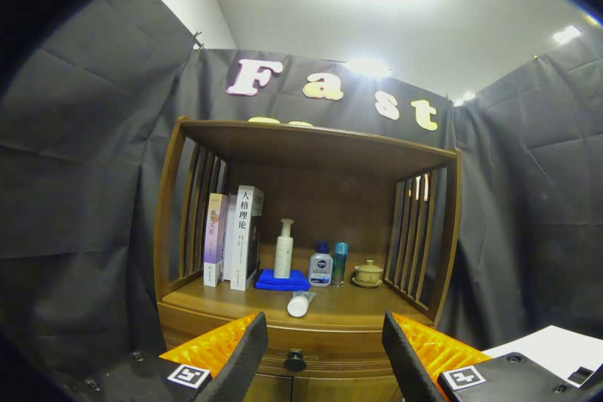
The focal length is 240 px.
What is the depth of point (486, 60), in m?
1.250
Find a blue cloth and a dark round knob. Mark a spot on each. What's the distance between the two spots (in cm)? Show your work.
Blue cloth: at (294, 283), depth: about 56.2 cm
Dark round knob: at (294, 364), depth: about 31.3 cm
Offset in the image plane: about 8.8 cm
Depth offset = 56.2 - 31.3 = 24.9 cm
Total distance = sqrt(offset in the image plane^2 + depth offset^2) = sqrt(8.8^2 + 24.9^2) = 26.4 cm
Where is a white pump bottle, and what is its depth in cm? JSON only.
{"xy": [284, 242], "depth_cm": 60.9}
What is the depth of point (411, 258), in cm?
59.2
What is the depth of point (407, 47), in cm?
150.3
